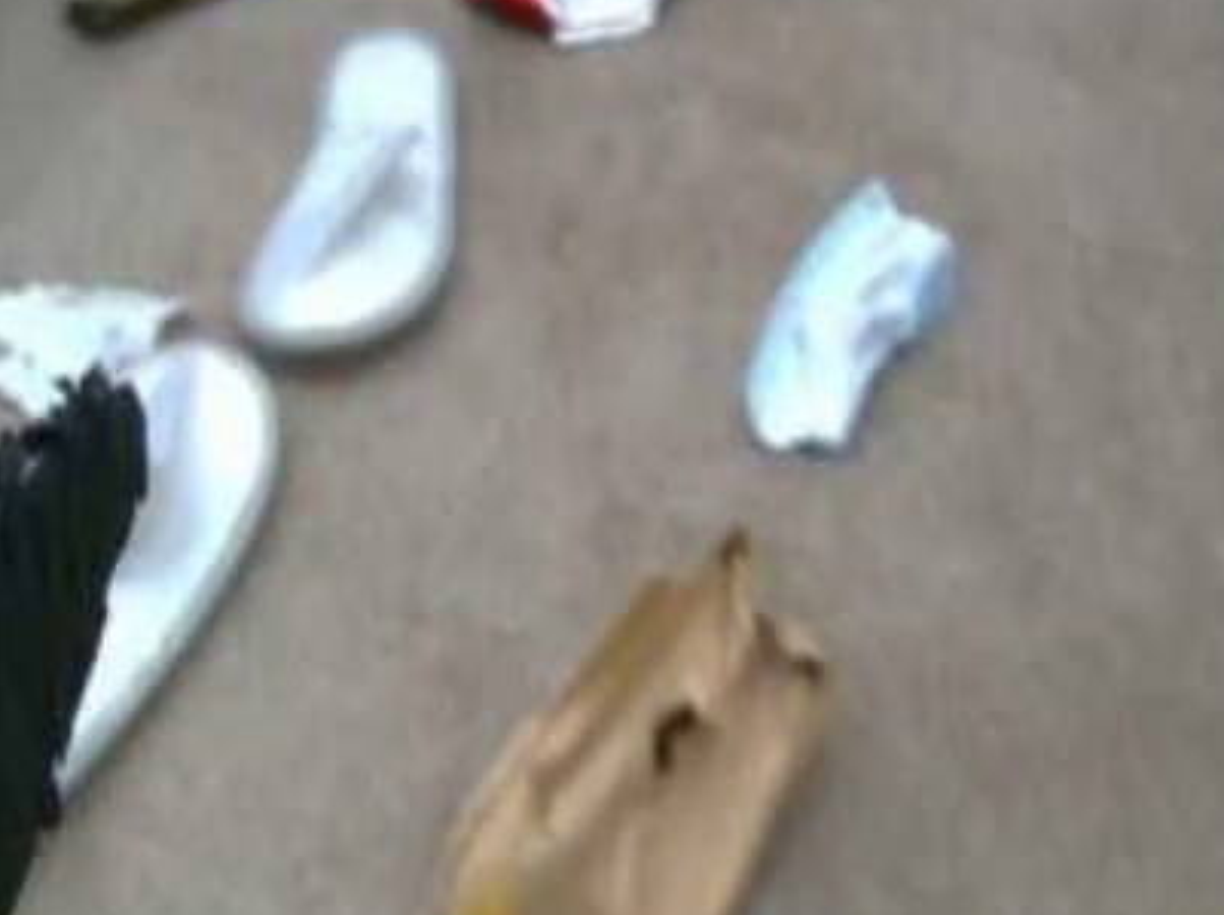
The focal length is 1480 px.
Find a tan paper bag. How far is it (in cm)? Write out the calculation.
Location: (624, 800)
Edge pixels: (506, 741), (759, 863)
Size in pixels = √((759 - 506)² + (863 - 741)²) = 281 px
Real size ≈ 9.9 cm
Depth = focal length · real size / size in pixels = 1480 · 9.9 / 281 = 52.1 cm
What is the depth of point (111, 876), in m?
0.56
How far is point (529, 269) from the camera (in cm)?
81.4
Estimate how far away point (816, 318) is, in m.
0.74
